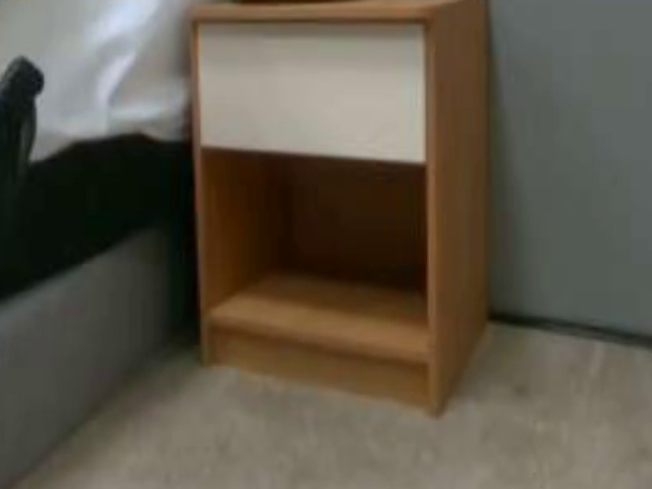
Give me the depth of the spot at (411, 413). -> The camera is 110.3cm from the spot at (411, 413).
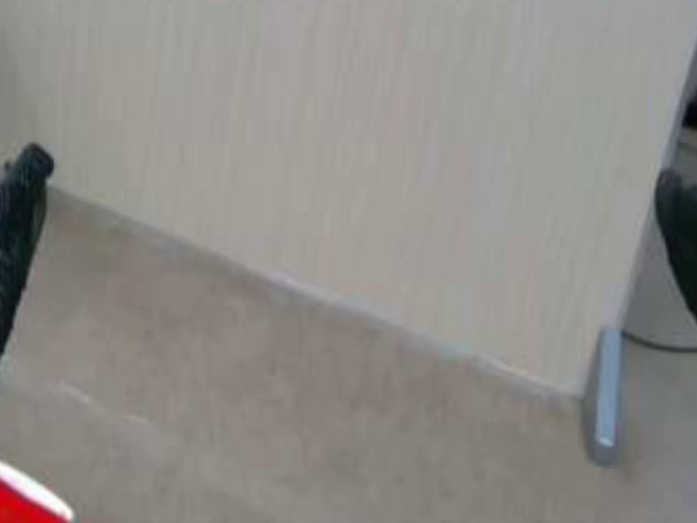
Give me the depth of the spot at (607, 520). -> The camera is 95.2cm from the spot at (607, 520).
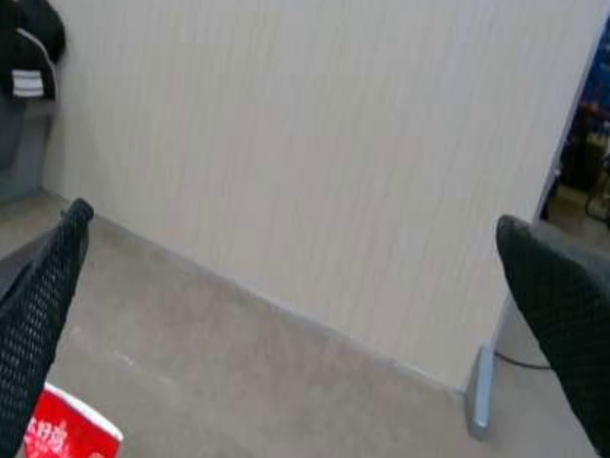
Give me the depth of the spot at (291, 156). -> The camera is 111.6cm from the spot at (291, 156).
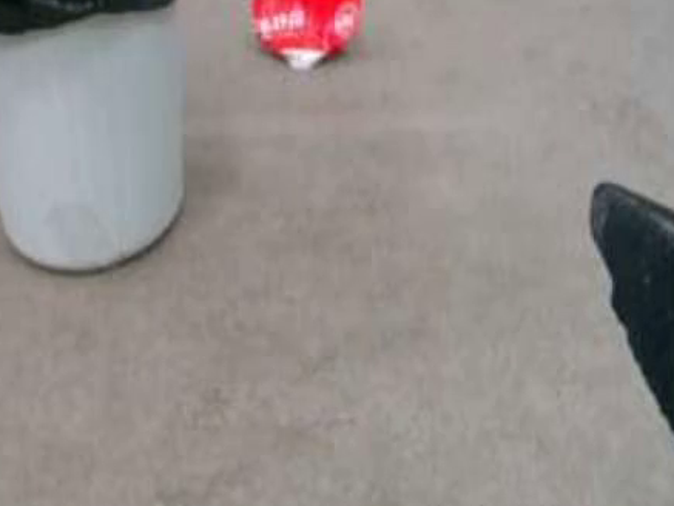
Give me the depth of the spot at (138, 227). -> The camera is 69.4cm from the spot at (138, 227).
